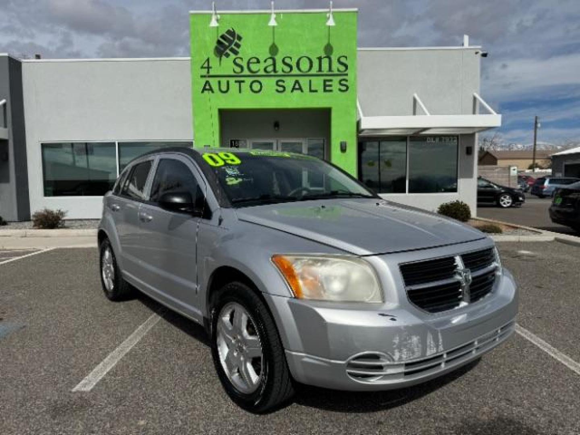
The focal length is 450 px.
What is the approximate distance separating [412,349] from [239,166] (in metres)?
2.08

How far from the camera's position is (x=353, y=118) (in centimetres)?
1295

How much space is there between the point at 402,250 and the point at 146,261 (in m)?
2.64

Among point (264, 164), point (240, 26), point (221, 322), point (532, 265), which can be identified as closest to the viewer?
point (221, 322)

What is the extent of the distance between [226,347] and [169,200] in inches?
45.1

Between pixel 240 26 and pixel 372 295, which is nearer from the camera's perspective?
pixel 372 295

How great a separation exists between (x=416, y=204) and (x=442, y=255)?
12037 mm

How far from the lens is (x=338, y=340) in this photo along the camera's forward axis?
7.74 ft

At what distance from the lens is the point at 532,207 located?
73.1 ft

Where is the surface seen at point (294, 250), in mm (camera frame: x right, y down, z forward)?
(24, 189, 2596)

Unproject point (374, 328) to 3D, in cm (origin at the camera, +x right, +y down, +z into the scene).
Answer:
(44, 58, 234)

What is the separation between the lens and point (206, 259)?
321 cm

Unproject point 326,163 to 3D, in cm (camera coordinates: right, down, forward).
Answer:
(37, -56, 465)

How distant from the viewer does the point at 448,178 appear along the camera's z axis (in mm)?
14445

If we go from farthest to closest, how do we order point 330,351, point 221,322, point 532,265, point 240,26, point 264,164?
1. point 240,26
2. point 532,265
3. point 264,164
4. point 221,322
5. point 330,351

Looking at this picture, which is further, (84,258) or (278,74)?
(278,74)

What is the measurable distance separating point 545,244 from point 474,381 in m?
7.50

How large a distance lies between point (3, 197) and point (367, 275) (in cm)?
1437

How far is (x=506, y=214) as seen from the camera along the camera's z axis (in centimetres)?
1786

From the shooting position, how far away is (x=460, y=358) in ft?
8.60

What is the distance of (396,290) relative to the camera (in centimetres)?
244

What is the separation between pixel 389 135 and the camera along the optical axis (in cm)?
1410

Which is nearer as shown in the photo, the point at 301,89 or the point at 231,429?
the point at 231,429
